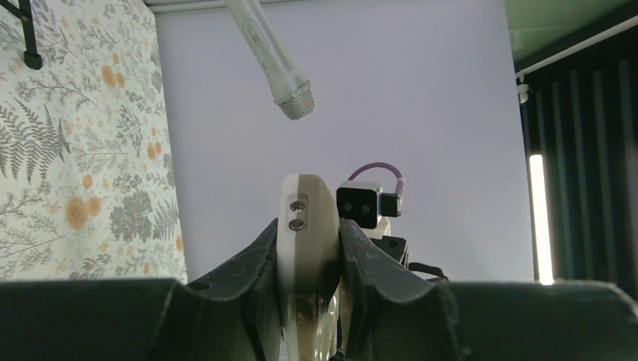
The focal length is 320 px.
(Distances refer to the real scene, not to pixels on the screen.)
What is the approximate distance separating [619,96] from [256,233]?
212.1cm

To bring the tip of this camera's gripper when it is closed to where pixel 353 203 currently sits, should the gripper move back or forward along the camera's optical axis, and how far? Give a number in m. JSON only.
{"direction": "forward", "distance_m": 0.169}

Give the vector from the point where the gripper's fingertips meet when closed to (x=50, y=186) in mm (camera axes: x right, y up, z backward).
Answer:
(-345, 16, -262)

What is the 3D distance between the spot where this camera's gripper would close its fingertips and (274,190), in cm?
72.5

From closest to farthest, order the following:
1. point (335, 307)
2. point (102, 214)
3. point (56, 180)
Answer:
1. point (335, 307)
2. point (56, 180)
3. point (102, 214)

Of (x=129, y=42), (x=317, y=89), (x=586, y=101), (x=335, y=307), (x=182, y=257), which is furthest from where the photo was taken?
(x=586, y=101)

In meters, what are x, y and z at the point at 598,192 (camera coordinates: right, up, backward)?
(1.694, -0.055, -1.949)

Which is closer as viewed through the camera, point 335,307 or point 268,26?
point 335,307

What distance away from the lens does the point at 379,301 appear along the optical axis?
0.055 meters

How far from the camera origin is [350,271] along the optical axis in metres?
0.093

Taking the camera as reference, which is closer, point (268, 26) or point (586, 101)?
point (268, 26)

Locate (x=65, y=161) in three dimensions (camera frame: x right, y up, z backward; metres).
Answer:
(-0.354, 0.031, -0.445)

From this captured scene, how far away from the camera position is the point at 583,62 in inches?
76.80

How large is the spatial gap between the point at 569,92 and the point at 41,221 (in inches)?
104.43

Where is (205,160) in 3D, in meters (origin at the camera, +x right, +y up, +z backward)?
(-0.304, 0.062, -0.855)

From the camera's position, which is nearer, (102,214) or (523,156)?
(102,214)

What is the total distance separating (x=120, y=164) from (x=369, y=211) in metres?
0.491

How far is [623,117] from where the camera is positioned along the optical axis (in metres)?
1.759

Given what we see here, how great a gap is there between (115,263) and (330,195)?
54.4 centimetres

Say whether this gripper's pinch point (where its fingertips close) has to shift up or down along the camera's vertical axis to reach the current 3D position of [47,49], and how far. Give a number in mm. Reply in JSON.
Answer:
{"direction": "up", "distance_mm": 202}

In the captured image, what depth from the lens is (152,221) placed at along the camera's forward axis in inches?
26.59

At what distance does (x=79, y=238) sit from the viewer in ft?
1.480

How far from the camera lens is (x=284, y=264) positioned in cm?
10.3

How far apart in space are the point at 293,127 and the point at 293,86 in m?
0.493

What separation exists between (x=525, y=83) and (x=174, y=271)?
2.676 meters

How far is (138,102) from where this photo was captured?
67.7 cm

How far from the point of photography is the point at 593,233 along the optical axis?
200.8cm
